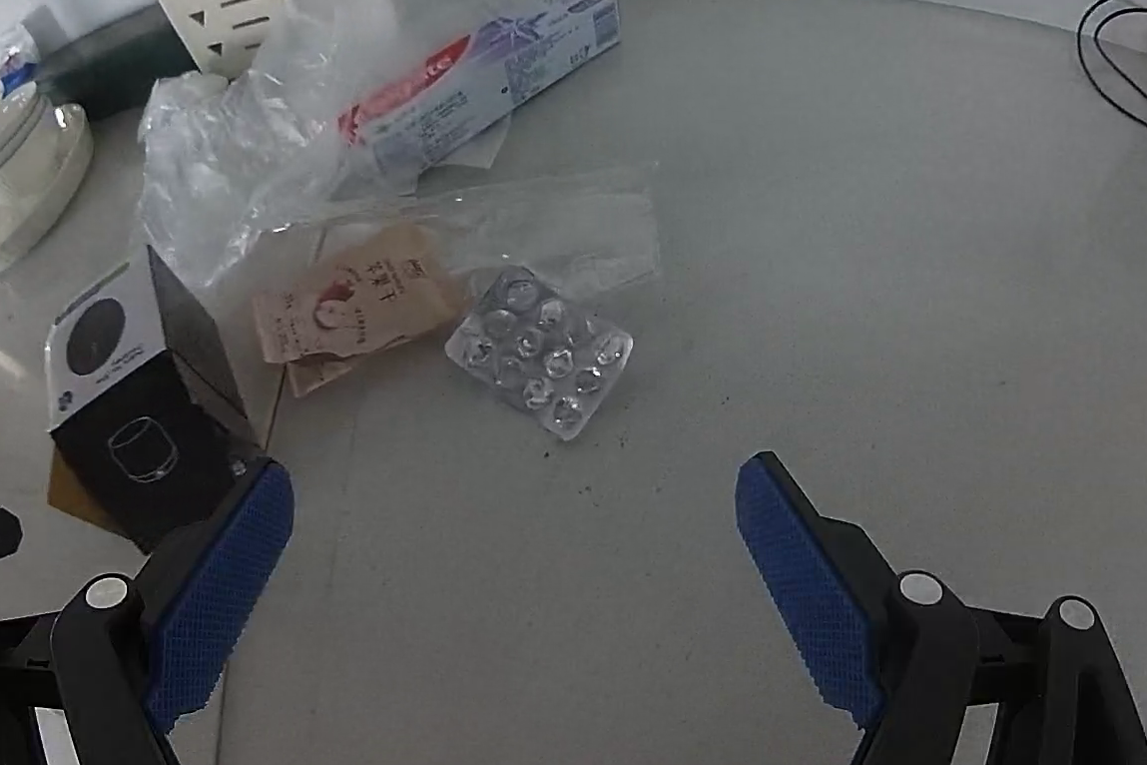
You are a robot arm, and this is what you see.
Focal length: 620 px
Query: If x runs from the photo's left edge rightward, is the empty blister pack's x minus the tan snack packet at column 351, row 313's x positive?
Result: Yes
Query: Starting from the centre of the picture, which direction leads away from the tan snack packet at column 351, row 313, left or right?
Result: Right
